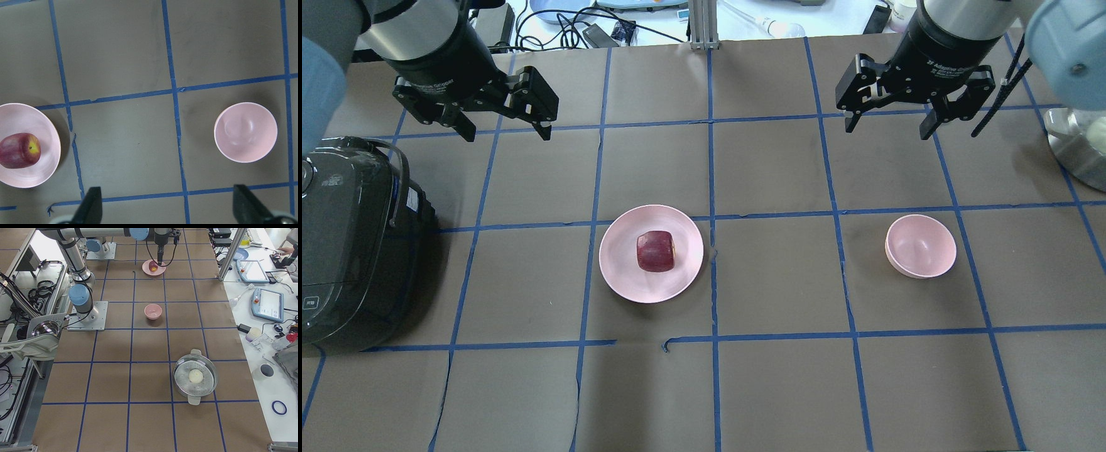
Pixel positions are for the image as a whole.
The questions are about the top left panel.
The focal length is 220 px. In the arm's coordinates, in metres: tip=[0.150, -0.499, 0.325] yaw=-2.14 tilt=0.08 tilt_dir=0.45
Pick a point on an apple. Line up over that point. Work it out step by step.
Apple: pixel (20, 150)
Going straight down, the gripper lands at: (166, 129)
Error right in the image ≈ -0.290 m
Error up in the image ≈ -0.029 m
Image right, in the arm's axes = (cos(yaw), sin(yaw)) = (cos(-2.14), sin(-2.14)) = (-0.539, -0.842)
Image up, in the arm's axes = (-sin(yaw), cos(yaw)) = (0.842, -0.539)
Move = error right · image right + error up · image up = -0.290 · (-0.539, -0.842) + (-0.029) · (0.842, -0.539) = (0.132, 0.260) m
Target = tip + move = (0.150, -0.499) + (0.132, 0.260) = (0.282, -0.239) m
Length of the move = √(0.132² + 0.260²) = 0.292 m
Lined up before moving (within 0.02 m)? 0.292 ≥ 0.02, so no
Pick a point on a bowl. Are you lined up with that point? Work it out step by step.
Bowl: pixel (245, 132)
Going straight down, the gripper lands at: (166, 129)
Error right in the image ≈ 0.171 m
Error up in the image ≈ -0.007 m
Image right, in the arm's axes = (cos(yaw), sin(yaw)) = (cos(-2.14), sin(-2.14)) = (-0.539, -0.842)
Image up, in the arm's axes = (-sin(yaw), cos(yaw)) = (0.842, -0.539)
Move = error right · image right + error up · image up = 0.171 · (-0.539, -0.842) + (-0.007) · (0.842, -0.539) = (-0.098, -0.140) m
Target = tip + move = (0.150, -0.499) + (-0.098, -0.140) = (0.052, -0.639) m
Length of the move = √((-0.098)² + (-0.140)²) = 0.171 m
Lined up (within 0.02 m)? 0.171 ≥ 0.02, so no
